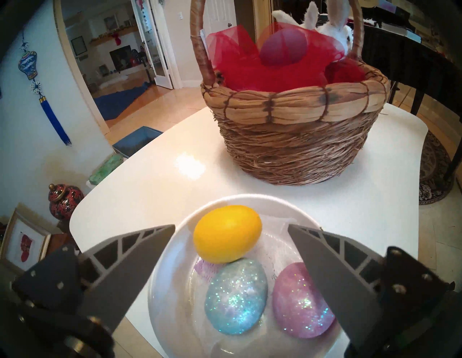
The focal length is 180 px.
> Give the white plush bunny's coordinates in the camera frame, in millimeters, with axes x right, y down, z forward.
[146, -210, 197]
